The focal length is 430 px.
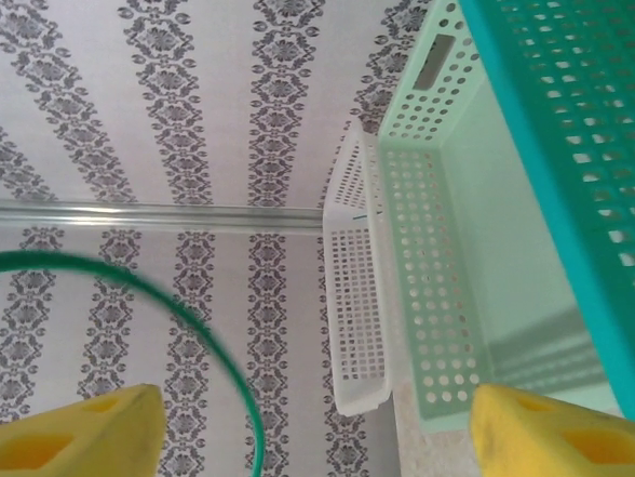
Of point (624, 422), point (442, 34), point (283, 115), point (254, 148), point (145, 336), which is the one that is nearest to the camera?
point (624, 422)

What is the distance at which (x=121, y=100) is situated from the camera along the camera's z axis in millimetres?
536

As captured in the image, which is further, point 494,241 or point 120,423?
point 494,241

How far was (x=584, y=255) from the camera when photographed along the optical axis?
0.170 metres

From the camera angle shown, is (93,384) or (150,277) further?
(150,277)

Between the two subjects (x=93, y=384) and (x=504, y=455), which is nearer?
(x=504, y=455)

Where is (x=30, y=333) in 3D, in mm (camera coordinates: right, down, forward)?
(-475, 157, 692)

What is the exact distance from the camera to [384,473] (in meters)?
0.695

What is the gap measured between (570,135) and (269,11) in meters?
0.336

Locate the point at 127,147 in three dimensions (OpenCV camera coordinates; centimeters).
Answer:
(-28.0, -13.4, 62.4)

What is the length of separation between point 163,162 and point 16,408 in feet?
1.460

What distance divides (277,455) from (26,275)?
0.527m

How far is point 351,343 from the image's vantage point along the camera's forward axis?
0.659 m

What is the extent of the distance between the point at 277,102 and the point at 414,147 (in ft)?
0.608

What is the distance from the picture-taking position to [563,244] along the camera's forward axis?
0.181 metres

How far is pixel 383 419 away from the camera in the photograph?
72.9cm

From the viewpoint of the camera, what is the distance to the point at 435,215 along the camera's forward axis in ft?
1.593

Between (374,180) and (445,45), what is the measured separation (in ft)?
0.510

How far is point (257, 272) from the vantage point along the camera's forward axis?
0.799 metres

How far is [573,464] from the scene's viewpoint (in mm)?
60

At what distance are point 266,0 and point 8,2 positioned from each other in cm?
24.9

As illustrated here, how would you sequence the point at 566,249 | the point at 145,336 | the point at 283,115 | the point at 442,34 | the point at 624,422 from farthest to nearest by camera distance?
the point at 145,336
the point at 283,115
the point at 442,34
the point at 566,249
the point at 624,422

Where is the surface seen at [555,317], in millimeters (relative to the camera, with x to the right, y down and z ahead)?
(185, 61, 327)
